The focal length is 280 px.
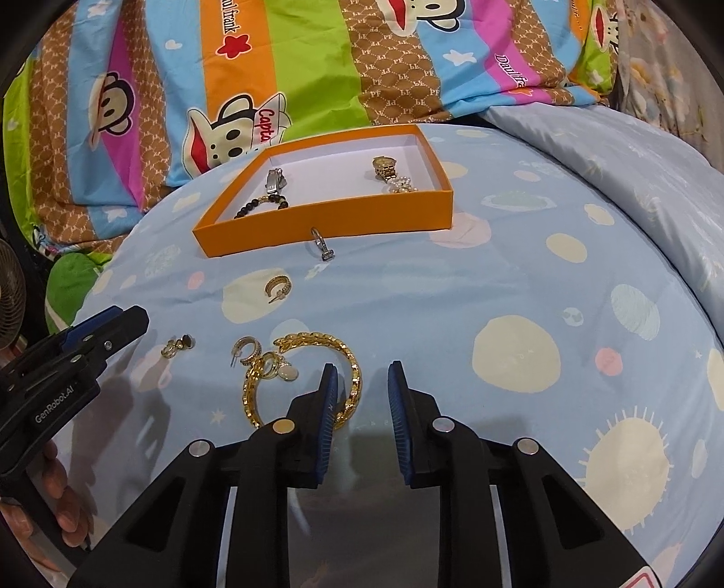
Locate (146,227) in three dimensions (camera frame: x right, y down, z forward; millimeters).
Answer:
(-332, -117, 321)

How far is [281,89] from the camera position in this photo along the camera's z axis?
366 millimetres

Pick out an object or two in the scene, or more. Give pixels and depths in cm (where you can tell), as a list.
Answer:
- gold chain bracelet (302, 378)
- orange tray (326, 224): 19.2 cm

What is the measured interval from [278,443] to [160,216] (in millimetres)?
423

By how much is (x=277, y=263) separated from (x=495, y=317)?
0.148 meters

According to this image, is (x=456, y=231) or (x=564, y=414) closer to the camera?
(x=564, y=414)

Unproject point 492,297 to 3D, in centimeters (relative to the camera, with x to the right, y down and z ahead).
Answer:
(7.2, -0.4, 14.5)

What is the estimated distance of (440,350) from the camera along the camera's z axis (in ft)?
0.429

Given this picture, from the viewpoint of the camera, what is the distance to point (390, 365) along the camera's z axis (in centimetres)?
11.9

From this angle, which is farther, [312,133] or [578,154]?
[312,133]

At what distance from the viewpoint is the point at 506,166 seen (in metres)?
0.258

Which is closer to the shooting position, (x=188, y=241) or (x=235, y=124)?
(x=188, y=241)

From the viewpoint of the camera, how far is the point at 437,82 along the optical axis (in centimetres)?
35.8

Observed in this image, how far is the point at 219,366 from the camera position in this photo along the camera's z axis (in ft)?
0.473

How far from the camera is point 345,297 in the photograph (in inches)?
6.39

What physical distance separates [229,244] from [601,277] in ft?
0.923

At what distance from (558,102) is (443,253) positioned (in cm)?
57.8

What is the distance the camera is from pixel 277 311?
16.4 centimetres
